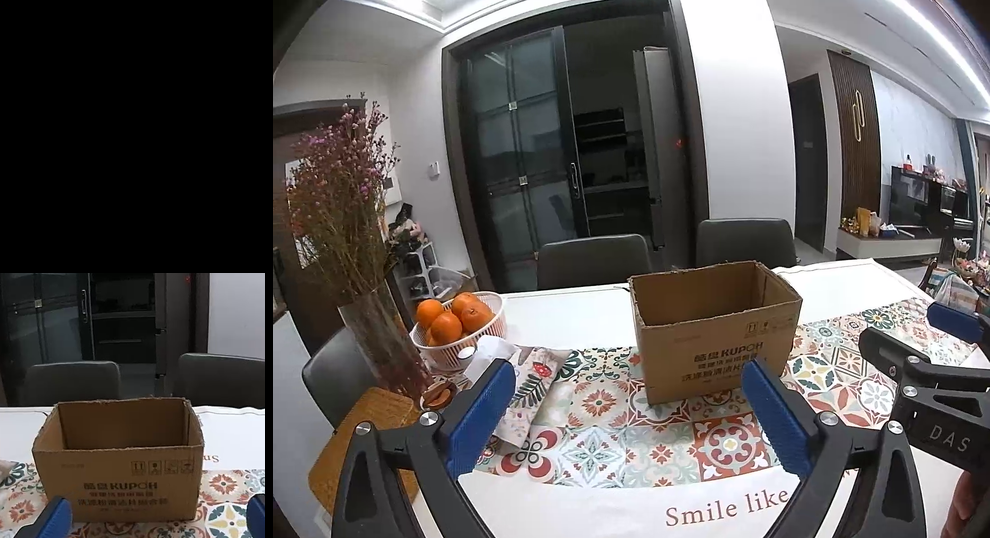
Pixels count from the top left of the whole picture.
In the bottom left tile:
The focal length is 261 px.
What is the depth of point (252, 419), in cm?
70.1
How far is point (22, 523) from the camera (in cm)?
37.9
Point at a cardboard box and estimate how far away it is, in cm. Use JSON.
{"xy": [120, 475], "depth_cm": 33.8}
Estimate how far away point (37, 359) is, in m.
1.664
